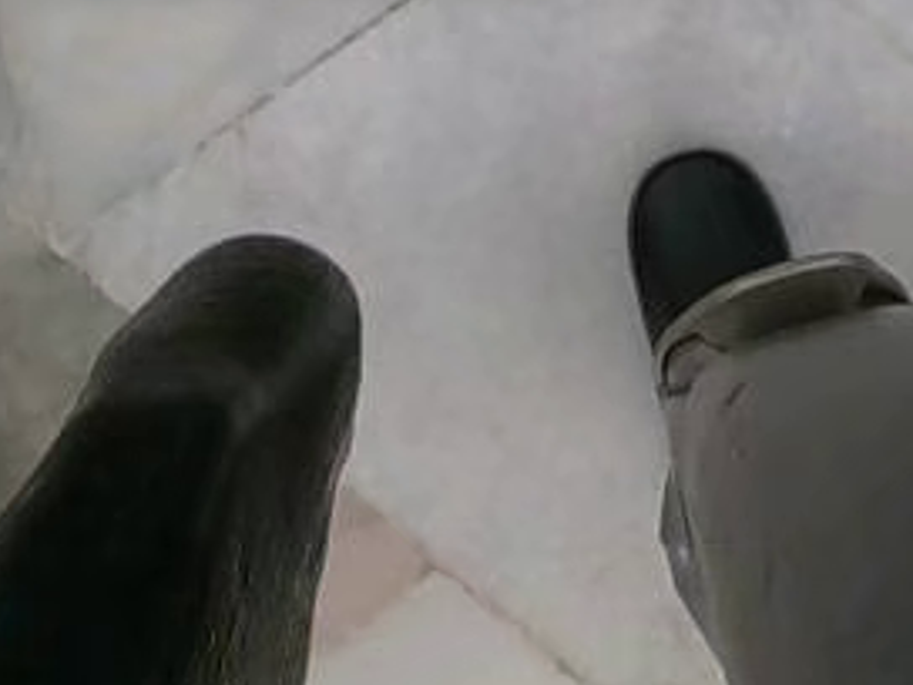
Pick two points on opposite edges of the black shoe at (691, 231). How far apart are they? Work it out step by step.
Actual size ≈ 6.7 cm
Edge pixels: (632, 269), (762, 187)
Size in the image = √((762 − 632)² + (269 − 187)²) = 154 px
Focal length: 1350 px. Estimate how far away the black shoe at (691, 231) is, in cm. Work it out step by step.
Distance = focal length × actual size ÷ size in the image = 1350 × 6.7 ÷ 154 = 58.7 cm
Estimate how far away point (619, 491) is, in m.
0.611
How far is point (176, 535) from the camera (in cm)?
6.4
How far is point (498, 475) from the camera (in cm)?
61.3
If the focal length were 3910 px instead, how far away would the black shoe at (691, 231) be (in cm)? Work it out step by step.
Distance = focal length × actual size ÷ size in the image = 3910 × 6.7 ÷ 154 = 170.1 cm
